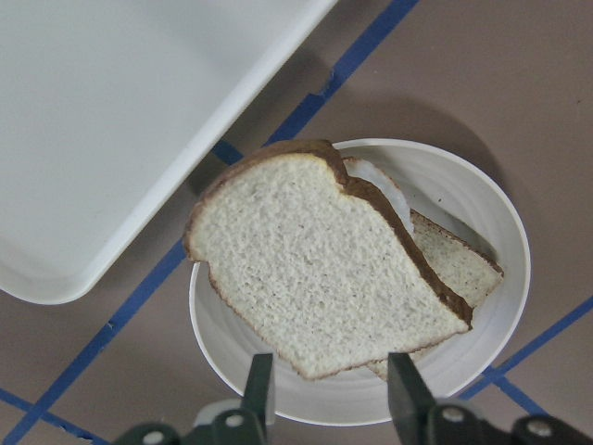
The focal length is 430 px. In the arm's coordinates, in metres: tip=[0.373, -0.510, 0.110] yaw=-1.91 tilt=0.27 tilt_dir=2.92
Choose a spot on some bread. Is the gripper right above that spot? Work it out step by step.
Bread: pixel (309, 252)
Going straight down, the gripper lands at: (317, 293)
Error right in the image ~ -0.004 m
Error up in the image ~ 0.024 m
Image right, in the arm's axes = (cos(yaw), sin(yaw)) = (cos(-1.91), sin(-1.91)) = (-0.333, -0.943)
Image up, in the arm's axes = (-sin(yaw), cos(yaw)) = (0.943, -0.333)
Move = error right * image right + error up * image up = -0.004 * (-0.333, -0.943) + 0.024 * (0.943, -0.333) = (0.024, -0.004) m
New position = tip + move = (0.373, -0.510) + (0.024, -0.004) = (0.397, -0.514) m
Distance to move = sqrt(0.024**2 + (-0.004)**2) = 0.024 m
Lined up (within 0.02 m)? 0.024 >= 0.02, so no
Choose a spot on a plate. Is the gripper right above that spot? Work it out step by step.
Plate: pixel (441, 185)
Going straight down, the gripper lands at: (317, 293)
Error right in the image ~ 0.072 m
Error up in the image ~ 0.042 m
Image right, in the arm's axes = (cos(yaw), sin(yaw)) = (cos(-1.91), sin(-1.91)) = (-0.333, -0.943)
Image up, in the arm's axes = (-sin(yaw), cos(yaw)) = (0.943, -0.333)
Move = error right * image right + error up * image up = 0.072 * (-0.333, -0.943) + 0.042 * (0.943, -0.333) = (0.016, -0.082) m
New position = tip + move = (0.373, -0.510) + (0.016, -0.082) = (0.389, -0.592) m
Distance to move = sqrt(0.016**2 + (-0.082)**2) = 0.084 m
Lined up (within 0.02 m)? 0.084 >= 0.02, so no
